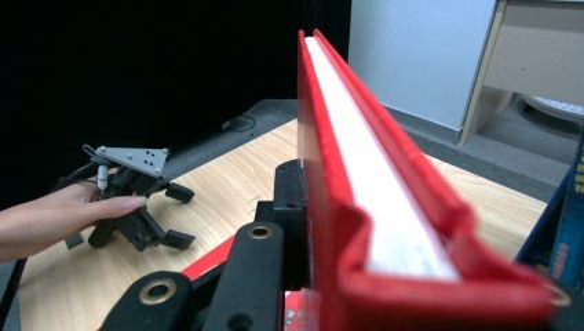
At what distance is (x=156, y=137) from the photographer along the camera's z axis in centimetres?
145.3

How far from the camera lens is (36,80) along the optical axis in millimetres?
1022

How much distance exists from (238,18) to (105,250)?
1326 millimetres

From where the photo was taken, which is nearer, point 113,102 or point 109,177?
point 109,177

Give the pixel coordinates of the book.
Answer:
(372, 186)

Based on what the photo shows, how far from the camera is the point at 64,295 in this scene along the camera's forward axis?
0.367 metres

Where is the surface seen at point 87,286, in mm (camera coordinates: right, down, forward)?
(-257, 153, 375)

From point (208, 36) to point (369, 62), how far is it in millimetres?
908

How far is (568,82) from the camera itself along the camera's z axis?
113.6 centimetres

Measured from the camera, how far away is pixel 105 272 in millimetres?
389

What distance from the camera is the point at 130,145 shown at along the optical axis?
1.363 m

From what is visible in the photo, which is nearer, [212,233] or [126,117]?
[212,233]

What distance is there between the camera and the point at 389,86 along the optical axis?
5.621ft

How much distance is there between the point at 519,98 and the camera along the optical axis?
1.882m

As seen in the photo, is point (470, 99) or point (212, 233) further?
point (470, 99)

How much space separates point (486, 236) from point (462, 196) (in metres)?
0.074

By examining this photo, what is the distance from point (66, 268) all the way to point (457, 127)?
1.641m

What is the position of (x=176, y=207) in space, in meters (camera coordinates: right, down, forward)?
(-0.182, 0.068, 0.477)
